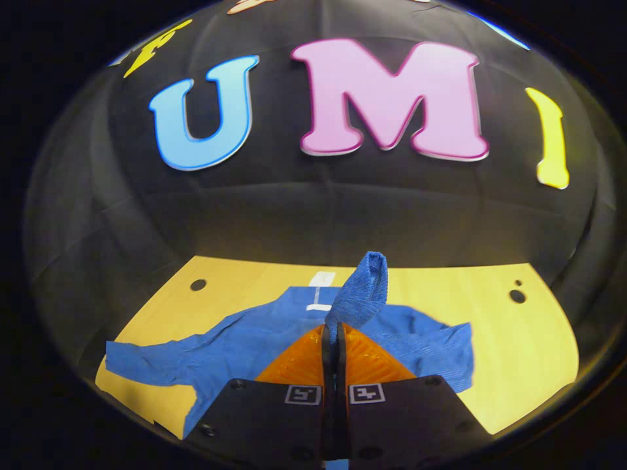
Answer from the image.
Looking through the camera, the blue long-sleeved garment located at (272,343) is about 0.327 m away.
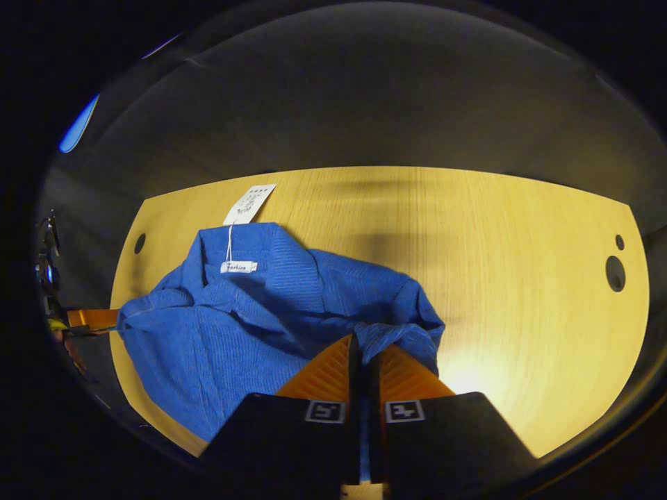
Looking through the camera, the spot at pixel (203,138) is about 0.224 m away.
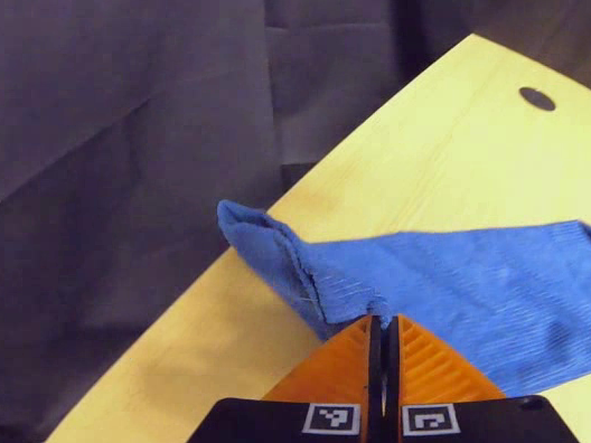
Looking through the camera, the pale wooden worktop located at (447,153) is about 0.323 m away.
